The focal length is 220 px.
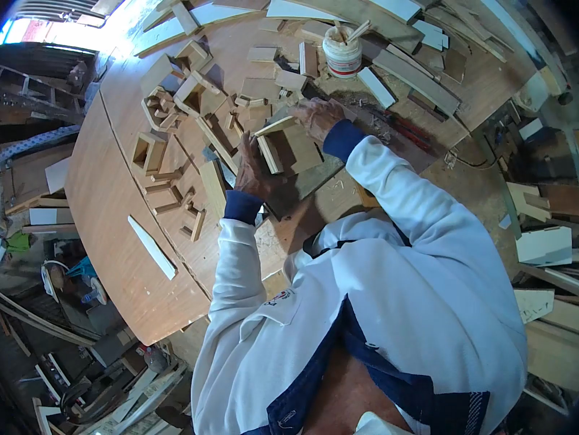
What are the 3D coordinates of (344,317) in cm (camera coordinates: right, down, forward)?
(5.2, 9.4, 19.0)

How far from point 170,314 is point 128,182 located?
1.825ft

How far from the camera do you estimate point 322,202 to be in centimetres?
51.5

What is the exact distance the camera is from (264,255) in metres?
0.578

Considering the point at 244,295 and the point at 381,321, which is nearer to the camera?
the point at 381,321

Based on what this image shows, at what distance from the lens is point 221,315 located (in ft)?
1.111

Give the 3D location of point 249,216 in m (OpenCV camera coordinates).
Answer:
(-0.074, -0.001, 0.408)

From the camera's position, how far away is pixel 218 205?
55.0 cm

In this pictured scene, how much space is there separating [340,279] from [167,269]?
0.665 metres

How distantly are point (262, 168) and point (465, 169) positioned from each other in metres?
1.260

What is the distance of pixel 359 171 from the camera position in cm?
33.9

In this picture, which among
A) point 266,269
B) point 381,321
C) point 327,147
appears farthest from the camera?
point 266,269

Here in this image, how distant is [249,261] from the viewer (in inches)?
16.16

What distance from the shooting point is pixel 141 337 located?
898 mm

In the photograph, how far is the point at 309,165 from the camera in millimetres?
466

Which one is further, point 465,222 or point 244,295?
point 244,295

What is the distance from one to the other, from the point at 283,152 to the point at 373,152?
206 millimetres

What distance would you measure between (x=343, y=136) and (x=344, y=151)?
2.5 cm

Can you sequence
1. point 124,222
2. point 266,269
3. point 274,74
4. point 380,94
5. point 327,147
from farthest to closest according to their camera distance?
point 124,222, point 266,269, point 274,74, point 380,94, point 327,147

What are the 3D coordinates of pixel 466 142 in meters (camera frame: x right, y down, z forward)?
(1.049, -0.453, 0.954)

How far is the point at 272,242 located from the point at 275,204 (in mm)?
110

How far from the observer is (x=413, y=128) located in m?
0.417

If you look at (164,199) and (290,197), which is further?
(164,199)
